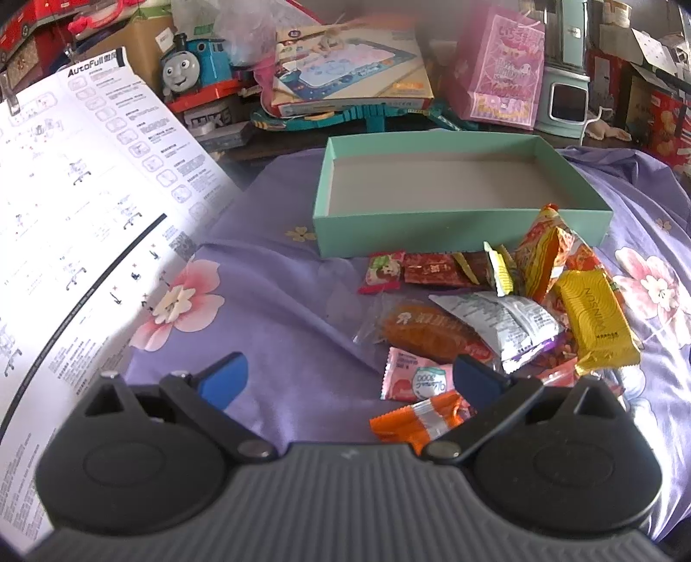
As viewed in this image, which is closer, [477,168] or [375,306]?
[375,306]

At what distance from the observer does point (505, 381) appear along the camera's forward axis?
9.6cm

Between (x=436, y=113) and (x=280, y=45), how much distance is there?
37.5 cm

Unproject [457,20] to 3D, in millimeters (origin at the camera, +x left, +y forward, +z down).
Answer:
(-339, 721, -812)

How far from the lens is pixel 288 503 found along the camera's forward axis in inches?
1.78

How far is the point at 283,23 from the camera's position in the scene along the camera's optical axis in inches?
25.94

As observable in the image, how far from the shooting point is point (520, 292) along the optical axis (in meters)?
0.27

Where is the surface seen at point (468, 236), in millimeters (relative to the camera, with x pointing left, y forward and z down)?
(-136, 345, -49)

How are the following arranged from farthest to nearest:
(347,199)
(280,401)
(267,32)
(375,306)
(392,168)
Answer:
1. (267,32)
2. (392,168)
3. (347,199)
4. (375,306)
5. (280,401)

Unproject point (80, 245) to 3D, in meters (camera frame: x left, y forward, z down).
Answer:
(0.380, 0.336, -0.048)

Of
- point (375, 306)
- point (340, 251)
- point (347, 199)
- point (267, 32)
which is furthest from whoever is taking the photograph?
point (267, 32)

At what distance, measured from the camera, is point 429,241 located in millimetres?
352

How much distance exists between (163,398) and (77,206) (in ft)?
1.52

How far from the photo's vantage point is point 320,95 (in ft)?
1.80

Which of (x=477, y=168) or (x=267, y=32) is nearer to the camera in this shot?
(x=477, y=168)

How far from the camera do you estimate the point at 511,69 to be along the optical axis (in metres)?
0.50

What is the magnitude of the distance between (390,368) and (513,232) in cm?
22.0

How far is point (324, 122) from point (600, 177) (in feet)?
1.89

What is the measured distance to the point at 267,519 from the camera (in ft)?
0.13

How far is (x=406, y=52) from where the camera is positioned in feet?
1.82

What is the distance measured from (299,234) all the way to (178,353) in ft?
0.70

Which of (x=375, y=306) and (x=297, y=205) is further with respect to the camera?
(x=297, y=205)

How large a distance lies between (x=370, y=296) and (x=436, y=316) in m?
0.08
